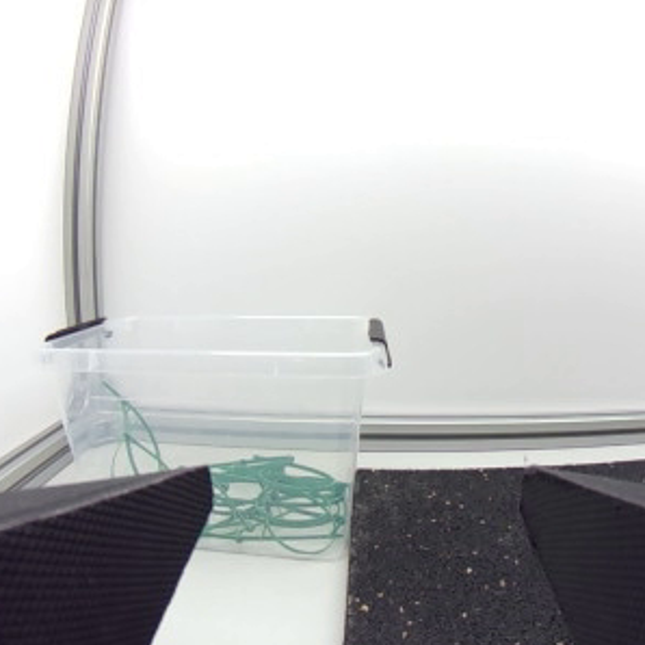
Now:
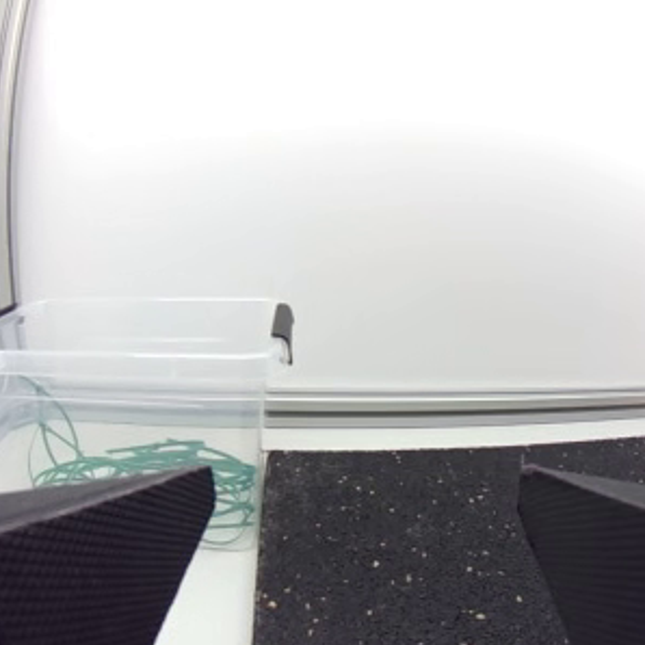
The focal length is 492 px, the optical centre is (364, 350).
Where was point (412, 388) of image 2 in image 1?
[495, 411]
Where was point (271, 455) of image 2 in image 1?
[359, 473]
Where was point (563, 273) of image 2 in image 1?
[638, 293]
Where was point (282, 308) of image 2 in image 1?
[374, 323]
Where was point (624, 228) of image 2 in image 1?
out of view
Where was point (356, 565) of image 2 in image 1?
[449, 572]
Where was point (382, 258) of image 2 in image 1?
[464, 282]
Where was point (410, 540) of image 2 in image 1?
[502, 548]
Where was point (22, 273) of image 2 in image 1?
[107, 288]
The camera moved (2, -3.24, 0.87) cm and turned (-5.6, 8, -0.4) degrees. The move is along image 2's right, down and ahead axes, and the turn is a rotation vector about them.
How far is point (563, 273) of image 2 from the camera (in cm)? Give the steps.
Same point in image 1: (638, 293)
Lens distortion: too large to triangulate
Depth by eye ≈ 63.9 cm
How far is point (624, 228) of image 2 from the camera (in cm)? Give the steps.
Same point in image 1: out of view, so can't triangulate
Depth by eye ≈ 63.1 cm
